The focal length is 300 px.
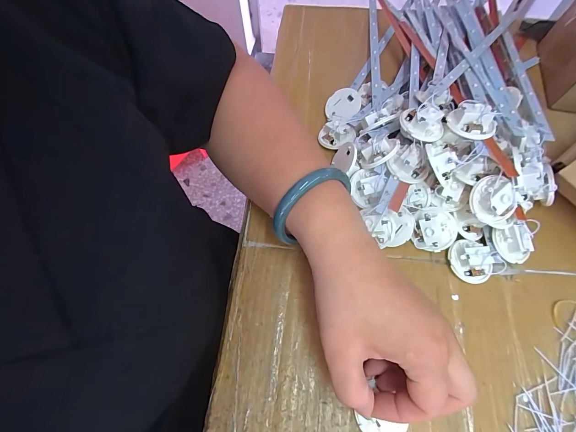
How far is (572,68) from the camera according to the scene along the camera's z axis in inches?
12.34

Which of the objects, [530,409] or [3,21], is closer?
[3,21]

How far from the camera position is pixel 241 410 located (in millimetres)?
226

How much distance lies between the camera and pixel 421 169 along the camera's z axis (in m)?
0.27

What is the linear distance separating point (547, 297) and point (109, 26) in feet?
1.20

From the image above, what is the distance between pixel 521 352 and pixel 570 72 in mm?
289

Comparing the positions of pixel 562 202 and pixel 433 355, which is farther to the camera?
pixel 562 202

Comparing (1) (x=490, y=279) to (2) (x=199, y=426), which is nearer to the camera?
(2) (x=199, y=426)

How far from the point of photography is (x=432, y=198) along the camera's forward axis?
269 millimetres

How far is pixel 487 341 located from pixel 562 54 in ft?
1.07

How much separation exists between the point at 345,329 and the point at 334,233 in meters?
0.06

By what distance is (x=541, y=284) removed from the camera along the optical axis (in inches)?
10.28

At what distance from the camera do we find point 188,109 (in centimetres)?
22.3

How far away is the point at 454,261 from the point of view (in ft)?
0.86

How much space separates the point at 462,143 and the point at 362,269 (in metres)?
0.16

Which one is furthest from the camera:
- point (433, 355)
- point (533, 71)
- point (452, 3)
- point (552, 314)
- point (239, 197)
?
point (239, 197)

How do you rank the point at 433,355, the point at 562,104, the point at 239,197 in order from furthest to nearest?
the point at 239,197, the point at 562,104, the point at 433,355

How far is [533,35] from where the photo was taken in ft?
1.27

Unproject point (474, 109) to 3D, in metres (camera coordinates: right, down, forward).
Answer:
(0.152, -0.087, 0.248)

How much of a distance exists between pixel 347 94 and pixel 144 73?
8.46 inches

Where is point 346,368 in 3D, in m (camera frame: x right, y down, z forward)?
(0.035, 0.092, 0.183)

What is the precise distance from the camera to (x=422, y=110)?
0.26 metres

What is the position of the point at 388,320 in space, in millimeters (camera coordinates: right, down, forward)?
(56, 59, 171)
